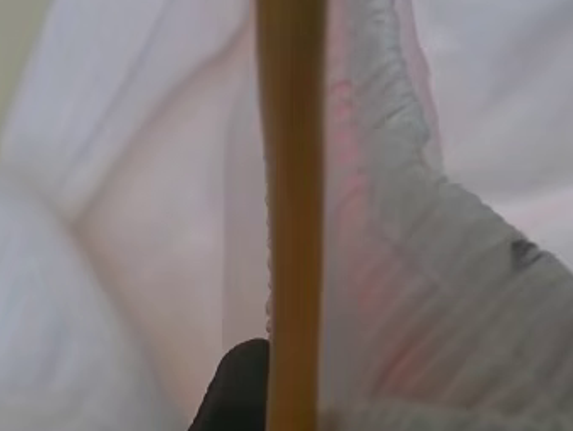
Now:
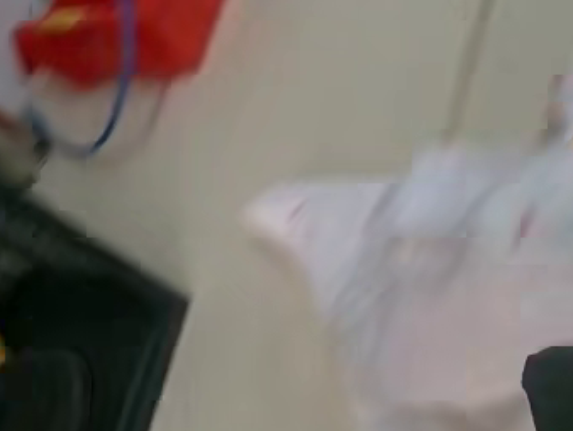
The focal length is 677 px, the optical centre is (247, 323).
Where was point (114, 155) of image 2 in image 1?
out of view
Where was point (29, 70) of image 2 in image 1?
out of view
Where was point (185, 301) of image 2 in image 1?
out of view
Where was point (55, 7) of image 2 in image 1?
out of view
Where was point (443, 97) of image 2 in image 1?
out of view
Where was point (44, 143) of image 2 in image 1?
out of view
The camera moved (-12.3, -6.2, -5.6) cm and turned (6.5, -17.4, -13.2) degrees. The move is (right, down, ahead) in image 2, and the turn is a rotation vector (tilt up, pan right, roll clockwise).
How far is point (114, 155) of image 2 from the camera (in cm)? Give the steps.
Match in image 1: out of view, so can't triangulate
Depth: about 52.9 cm
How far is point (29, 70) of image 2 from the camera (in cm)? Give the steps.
Match in image 1: out of view, so can't triangulate
Depth: about 59.5 cm
